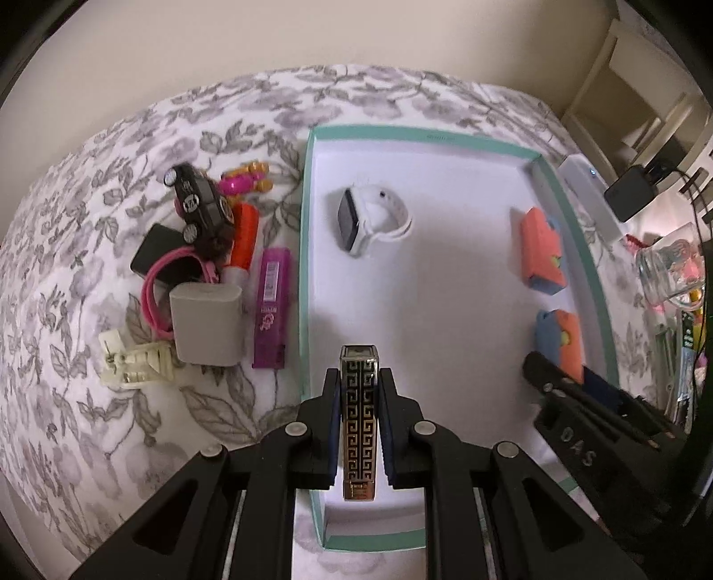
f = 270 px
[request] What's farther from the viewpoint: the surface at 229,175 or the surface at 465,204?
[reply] The surface at 465,204.
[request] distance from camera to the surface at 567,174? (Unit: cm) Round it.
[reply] 23 cm.
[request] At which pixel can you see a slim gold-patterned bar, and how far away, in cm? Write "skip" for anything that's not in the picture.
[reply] 358,415, 11 cm
